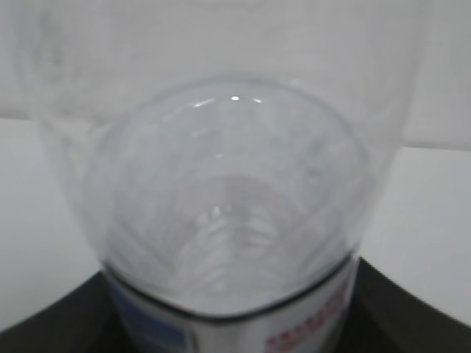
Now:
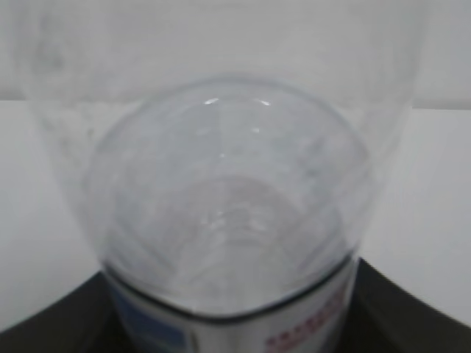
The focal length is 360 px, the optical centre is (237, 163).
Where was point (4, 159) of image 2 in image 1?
out of view
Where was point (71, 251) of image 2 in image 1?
[53, 264]
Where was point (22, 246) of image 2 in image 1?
[6, 259]
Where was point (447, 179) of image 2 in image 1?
[388, 206]
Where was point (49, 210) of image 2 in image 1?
[32, 224]
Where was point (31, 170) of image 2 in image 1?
[13, 185]
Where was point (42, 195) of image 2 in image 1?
[24, 209]
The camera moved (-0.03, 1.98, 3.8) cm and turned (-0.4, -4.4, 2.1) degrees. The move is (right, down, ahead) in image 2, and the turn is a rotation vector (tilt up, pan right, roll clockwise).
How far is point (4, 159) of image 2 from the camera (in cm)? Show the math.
Match in image 1: out of view, so can't triangulate
Estimated depth ≈ 36.4 cm
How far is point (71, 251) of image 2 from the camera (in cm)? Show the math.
Match in image 1: (53, 264)
Lens distortion: small
Without the rotation = (53, 264) rotated by (0.4, 4.4, -2.1) degrees = (91, 264)
Parallax in x = 91 − 71 = 20 px
Pixels from centre = 91 − 237 = -146 px
Depth = (focal length × move right − pixels from centre × move ahead) ÷ parallax = (360 × (-0.03) − (-146) × 3.8) ÷ 20 = (-10.8 − (-554.8)) ÷ 20 = 544 ÷ 20 = 27.2 cm
